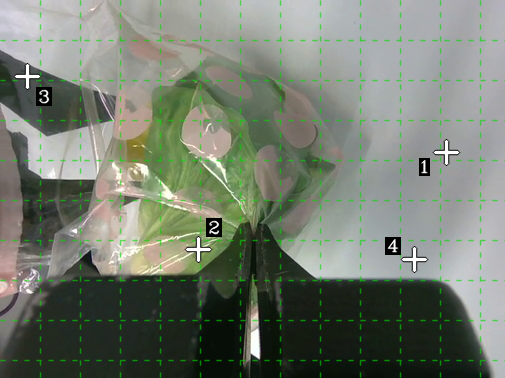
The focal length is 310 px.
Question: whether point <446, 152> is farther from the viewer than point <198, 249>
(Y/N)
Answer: Y.

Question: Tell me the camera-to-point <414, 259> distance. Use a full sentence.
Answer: Point <414, 259> lies at roughly 21.2 cm from the camera.

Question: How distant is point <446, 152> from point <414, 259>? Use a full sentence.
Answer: The Euclidean distance from point <414, 259> to point <446, 152> measures 7.3 cm.

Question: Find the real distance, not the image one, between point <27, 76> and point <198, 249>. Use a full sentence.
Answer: The actual distance between point <27, 76> and point <198, 249> is close to 17.2 cm.

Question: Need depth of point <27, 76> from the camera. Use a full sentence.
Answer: Point <27, 76> sits 20.6 cm from the camera.

